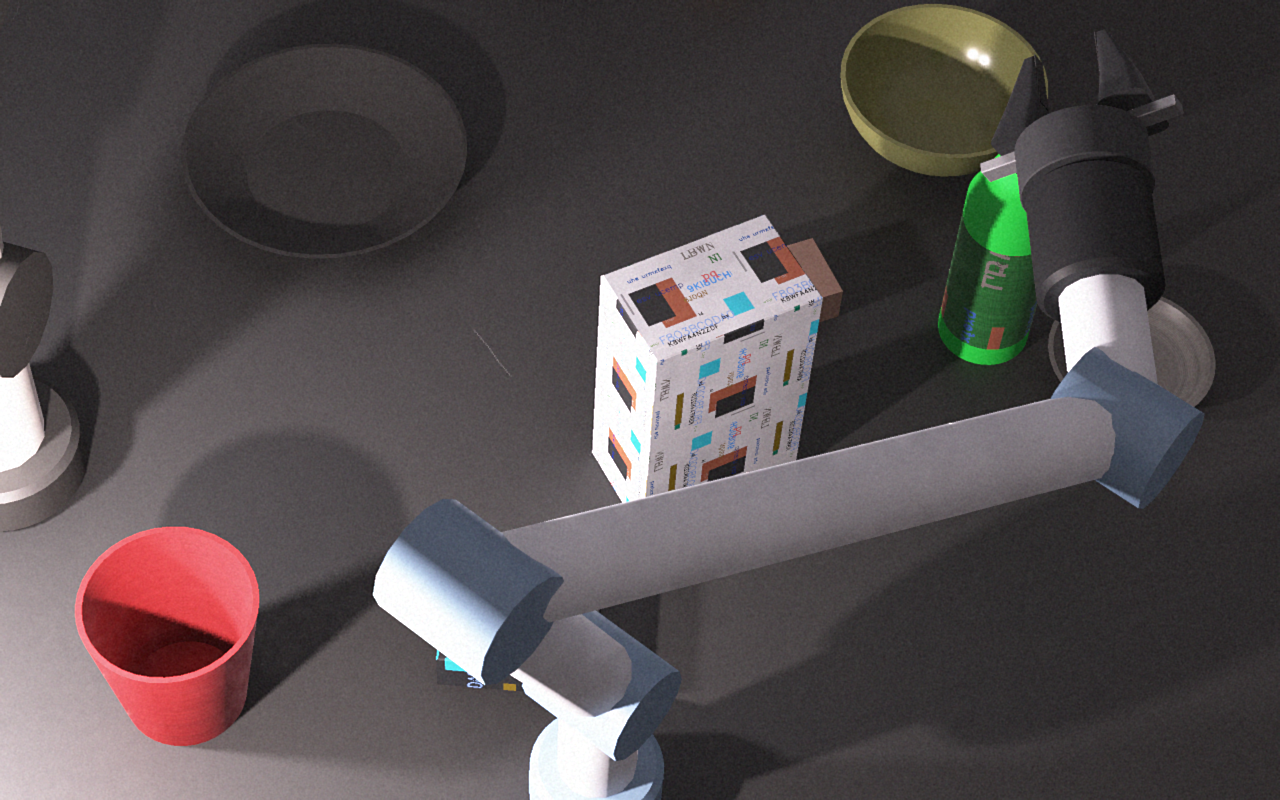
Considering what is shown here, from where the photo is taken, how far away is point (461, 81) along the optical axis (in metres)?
1.60

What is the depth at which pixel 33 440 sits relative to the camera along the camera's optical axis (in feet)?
4.50

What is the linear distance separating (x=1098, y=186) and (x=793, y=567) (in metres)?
0.32

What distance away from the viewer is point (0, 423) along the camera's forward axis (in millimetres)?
1339

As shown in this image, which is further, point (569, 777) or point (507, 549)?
point (569, 777)

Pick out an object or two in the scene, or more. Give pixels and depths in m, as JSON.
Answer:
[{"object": "box", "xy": [703, 361], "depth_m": 1.295}, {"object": "plate", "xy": [324, 151], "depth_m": 1.555}]

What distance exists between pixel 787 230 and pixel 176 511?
40.7 centimetres

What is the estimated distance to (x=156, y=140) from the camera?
1.56 meters

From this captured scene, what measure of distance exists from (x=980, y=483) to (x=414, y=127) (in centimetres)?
58.6

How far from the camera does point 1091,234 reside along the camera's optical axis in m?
1.17

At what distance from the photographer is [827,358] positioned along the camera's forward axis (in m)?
1.48

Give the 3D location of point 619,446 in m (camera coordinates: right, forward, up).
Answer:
(-0.011, 1.385, -0.025)

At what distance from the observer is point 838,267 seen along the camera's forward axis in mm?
1524

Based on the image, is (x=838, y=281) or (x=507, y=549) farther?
(x=838, y=281)

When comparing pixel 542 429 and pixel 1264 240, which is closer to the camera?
pixel 542 429

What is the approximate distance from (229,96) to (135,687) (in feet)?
1.48

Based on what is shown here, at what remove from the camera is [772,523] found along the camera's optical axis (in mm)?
1047

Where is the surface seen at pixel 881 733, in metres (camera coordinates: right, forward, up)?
(0.128, 1.341, -0.177)
